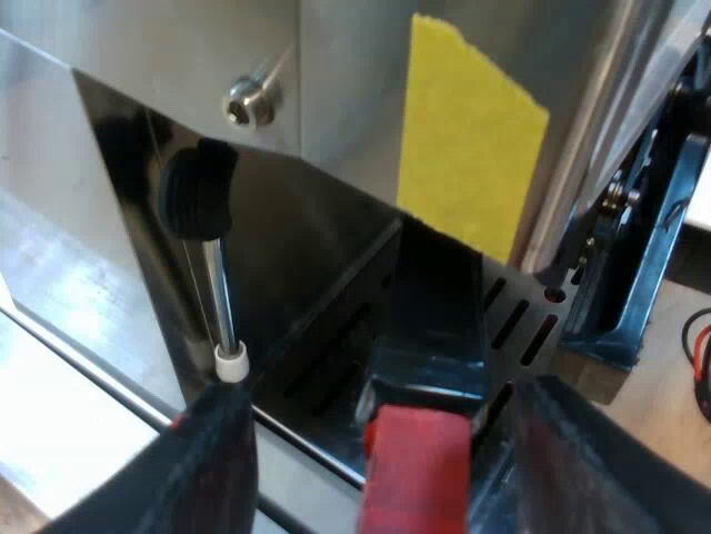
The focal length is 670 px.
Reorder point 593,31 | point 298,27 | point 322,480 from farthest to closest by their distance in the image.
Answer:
point 322,480 → point 298,27 → point 593,31

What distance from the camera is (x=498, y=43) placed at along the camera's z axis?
102mm

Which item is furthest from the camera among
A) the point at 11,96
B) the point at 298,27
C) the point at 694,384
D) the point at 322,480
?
the point at 694,384

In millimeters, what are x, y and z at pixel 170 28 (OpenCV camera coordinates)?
(-40, -53, 141)

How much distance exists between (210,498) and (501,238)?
6.8 centimetres

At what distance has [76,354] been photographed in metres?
0.311

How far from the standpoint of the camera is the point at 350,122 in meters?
0.130

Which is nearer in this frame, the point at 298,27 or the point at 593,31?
the point at 593,31

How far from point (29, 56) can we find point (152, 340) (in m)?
0.113

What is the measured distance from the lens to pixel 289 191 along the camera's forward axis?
0.265 meters

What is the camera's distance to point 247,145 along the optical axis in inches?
5.94

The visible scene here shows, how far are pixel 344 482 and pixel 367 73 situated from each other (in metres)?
0.197

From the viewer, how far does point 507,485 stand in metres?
0.280

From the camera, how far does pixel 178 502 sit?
0.272 ft

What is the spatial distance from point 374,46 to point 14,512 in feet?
0.799

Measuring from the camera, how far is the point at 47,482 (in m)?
0.274

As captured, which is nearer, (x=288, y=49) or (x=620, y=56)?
(x=620, y=56)

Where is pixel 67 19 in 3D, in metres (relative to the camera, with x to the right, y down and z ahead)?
(-0.069, -0.061, 0.157)

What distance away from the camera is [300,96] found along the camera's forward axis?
13.3cm

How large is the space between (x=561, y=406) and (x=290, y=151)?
0.078m

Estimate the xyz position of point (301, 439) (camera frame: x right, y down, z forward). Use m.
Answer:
(-0.027, 0.066, 0.286)

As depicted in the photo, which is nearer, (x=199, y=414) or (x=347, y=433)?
(x=199, y=414)

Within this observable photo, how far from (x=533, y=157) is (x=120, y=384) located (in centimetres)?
24.2
